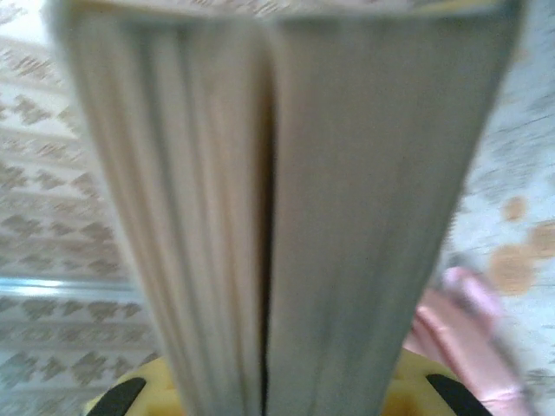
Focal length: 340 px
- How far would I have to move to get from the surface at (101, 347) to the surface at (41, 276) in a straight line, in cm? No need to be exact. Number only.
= 22
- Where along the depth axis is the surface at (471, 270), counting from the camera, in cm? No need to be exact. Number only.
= 34
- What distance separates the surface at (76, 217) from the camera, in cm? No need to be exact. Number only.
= 65
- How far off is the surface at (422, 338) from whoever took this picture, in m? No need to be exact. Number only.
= 0.31
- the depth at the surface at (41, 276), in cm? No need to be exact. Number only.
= 79
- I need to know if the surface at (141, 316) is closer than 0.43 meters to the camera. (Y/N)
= N.
